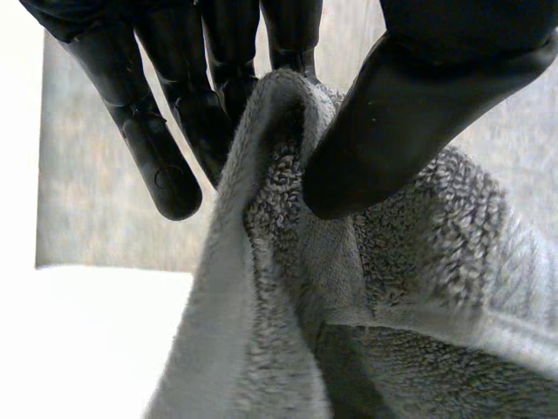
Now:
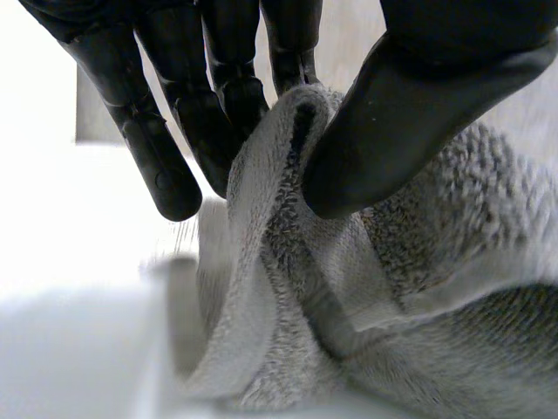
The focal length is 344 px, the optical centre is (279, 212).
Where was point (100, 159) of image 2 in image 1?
[56, 285]
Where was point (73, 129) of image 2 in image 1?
[33, 257]
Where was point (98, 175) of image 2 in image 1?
[52, 306]
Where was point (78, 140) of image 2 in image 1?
[37, 265]
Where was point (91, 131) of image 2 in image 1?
[51, 256]
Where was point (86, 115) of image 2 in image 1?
[46, 242]
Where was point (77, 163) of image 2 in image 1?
[33, 294]
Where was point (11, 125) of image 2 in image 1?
out of view
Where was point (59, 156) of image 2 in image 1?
[17, 289]
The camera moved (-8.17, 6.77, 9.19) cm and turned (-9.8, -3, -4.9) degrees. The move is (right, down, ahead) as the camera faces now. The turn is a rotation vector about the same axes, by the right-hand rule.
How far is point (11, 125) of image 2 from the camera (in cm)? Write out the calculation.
Same point in image 1: out of view, so can't triangulate
Estimated depth ≈ 39.0 cm
